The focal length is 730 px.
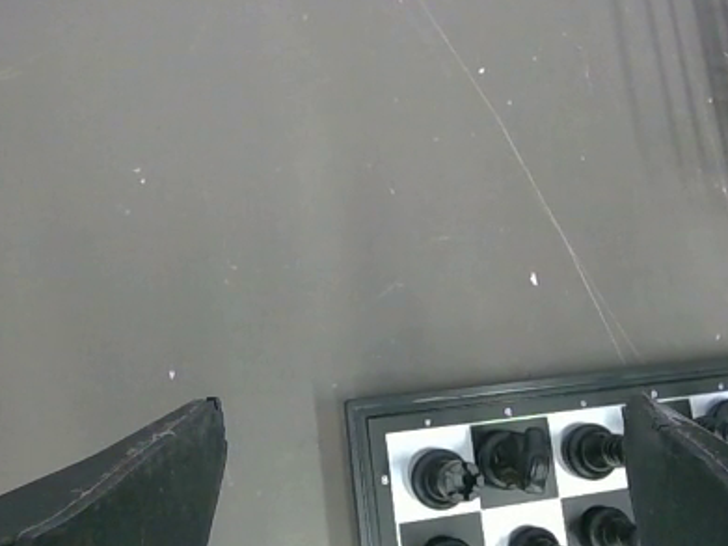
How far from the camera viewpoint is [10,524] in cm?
8.5

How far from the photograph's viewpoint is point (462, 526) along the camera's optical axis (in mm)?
287

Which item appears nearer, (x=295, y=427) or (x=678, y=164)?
(x=295, y=427)

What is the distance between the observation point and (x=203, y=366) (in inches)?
12.05

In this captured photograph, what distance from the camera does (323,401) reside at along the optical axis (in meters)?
0.31

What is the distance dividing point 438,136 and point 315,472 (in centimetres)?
16.5

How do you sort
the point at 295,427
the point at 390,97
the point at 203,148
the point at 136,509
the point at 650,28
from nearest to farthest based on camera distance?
the point at 136,509
the point at 295,427
the point at 203,148
the point at 390,97
the point at 650,28

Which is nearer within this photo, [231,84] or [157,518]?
[157,518]

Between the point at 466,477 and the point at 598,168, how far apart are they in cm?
18.1

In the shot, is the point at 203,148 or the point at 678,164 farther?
the point at 678,164

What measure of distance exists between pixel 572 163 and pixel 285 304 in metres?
0.16

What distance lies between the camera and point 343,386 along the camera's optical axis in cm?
31.4

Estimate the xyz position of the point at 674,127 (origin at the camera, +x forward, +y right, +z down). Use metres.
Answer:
(0.375, 0.163, -0.076)

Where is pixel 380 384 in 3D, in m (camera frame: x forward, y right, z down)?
(0.317, 0.008, 0.049)

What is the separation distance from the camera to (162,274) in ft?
1.02

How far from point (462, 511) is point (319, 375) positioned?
83mm

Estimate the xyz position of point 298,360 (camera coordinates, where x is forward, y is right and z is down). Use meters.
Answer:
(0.313, -0.028, 0.038)

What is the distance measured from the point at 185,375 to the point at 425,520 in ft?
0.38

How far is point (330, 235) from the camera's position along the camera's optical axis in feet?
1.08

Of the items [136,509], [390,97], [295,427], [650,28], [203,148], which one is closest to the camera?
[136,509]

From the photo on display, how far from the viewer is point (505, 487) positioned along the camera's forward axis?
281 millimetres

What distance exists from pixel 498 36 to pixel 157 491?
314mm

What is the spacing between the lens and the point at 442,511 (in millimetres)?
287
